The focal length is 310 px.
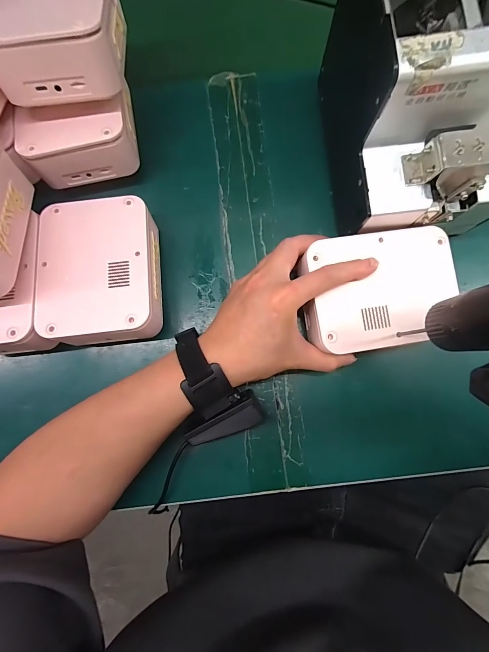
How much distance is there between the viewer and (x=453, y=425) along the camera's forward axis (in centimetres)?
28.9

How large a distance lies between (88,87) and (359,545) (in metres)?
0.566

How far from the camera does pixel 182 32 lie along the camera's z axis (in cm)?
36.1

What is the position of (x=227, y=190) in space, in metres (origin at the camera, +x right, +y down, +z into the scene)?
(-0.018, -0.144, 0.329)

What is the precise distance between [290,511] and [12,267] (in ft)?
1.387

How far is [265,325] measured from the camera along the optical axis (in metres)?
0.239

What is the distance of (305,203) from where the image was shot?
0.325m

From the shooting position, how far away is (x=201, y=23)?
0.363m

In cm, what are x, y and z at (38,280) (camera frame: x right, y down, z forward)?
(-18.0, -4.0, 27.0)

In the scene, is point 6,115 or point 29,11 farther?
point 6,115

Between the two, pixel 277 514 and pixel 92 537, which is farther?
pixel 92 537

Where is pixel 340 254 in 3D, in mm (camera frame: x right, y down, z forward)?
(82, -61, 262)

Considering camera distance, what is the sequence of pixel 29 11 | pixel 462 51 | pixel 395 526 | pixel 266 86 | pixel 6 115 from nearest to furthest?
pixel 462 51, pixel 29 11, pixel 6 115, pixel 266 86, pixel 395 526

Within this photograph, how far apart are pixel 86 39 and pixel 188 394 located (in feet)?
0.894

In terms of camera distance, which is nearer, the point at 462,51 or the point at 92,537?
the point at 462,51

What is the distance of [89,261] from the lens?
10.61 inches

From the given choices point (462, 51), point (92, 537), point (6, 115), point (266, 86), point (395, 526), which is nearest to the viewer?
point (462, 51)

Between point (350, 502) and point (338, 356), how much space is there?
0.845 ft

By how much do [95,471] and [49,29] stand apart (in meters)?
0.323

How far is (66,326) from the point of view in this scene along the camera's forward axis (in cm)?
26.0

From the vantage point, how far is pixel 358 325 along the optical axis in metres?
0.258

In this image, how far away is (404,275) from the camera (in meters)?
0.264

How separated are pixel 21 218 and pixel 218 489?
0.301 metres
